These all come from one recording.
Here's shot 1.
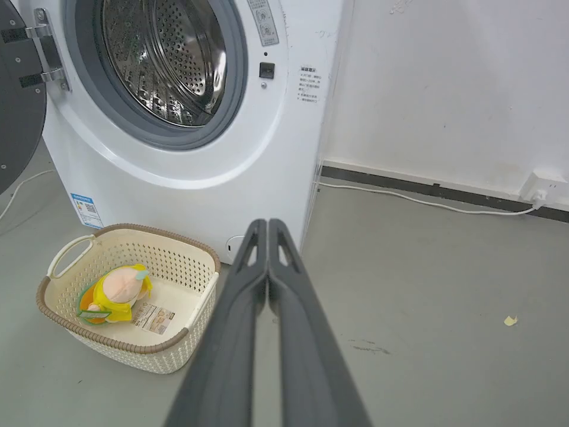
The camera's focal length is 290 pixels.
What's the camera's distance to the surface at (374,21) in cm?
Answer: 79.9 centimetres.
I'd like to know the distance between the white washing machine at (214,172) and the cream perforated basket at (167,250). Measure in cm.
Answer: 21.1 centimetres.
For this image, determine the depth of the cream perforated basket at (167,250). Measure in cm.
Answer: 62.6 centimetres.
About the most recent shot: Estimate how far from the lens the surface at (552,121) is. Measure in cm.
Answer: 85.3 centimetres.
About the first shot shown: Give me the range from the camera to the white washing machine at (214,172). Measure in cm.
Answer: 56.5 centimetres.
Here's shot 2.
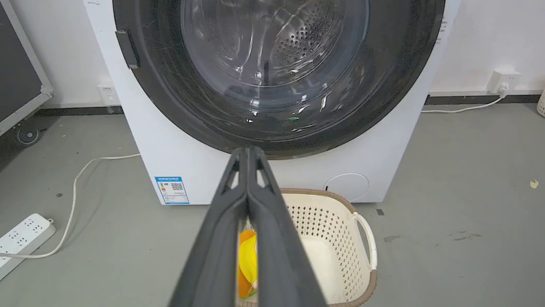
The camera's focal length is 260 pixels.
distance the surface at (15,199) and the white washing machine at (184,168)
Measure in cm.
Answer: 66.5 centimetres.
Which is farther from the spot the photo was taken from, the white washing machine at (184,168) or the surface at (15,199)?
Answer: The surface at (15,199).
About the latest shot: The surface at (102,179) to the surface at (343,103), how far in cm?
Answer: 81.4 centimetres.
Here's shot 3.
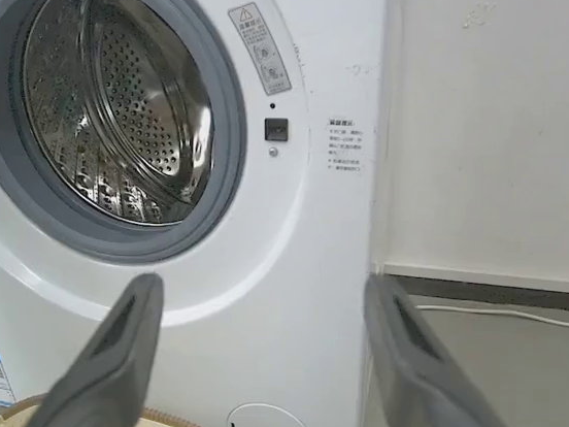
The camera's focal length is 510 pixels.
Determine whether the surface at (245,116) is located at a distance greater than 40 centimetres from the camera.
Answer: Yes.
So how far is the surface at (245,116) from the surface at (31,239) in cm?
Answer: 34.0 centimetres.
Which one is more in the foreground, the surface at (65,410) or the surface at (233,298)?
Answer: The surface at (65,410).
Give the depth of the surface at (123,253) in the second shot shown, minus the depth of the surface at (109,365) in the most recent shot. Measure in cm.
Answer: 54.2 centimetres.
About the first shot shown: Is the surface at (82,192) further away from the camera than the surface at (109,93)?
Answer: Yes.
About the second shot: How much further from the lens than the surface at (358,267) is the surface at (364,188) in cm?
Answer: 17.6 centimetres.
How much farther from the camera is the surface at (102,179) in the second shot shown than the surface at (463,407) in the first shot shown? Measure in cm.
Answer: 26.9 centimetres.
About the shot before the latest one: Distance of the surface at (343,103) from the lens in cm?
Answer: 46.1 centimetres.
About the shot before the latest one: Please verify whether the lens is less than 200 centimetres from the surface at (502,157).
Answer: Yes.
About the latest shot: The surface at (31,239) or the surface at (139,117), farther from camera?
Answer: The surface at (139,117).
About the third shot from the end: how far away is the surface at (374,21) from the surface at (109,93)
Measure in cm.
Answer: 70.5 centimetres.
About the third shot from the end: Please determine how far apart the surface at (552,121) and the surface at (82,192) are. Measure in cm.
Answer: 129.1 centimetres.
